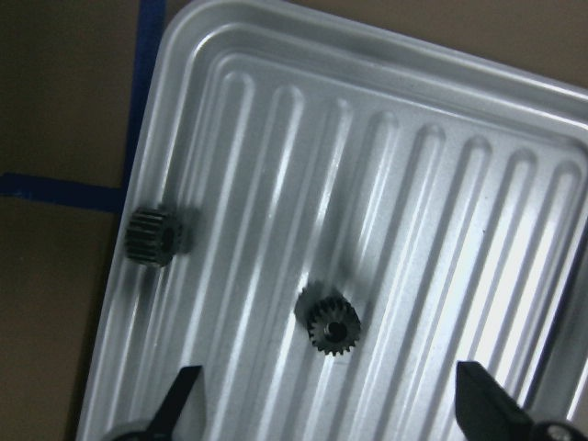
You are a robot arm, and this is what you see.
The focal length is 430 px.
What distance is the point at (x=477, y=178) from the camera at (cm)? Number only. 17.7
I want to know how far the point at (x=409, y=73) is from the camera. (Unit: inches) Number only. 6.6
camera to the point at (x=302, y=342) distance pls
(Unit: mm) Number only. 185
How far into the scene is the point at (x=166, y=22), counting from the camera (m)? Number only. 0.166
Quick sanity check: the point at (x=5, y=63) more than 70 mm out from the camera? yes
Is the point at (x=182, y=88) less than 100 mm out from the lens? no
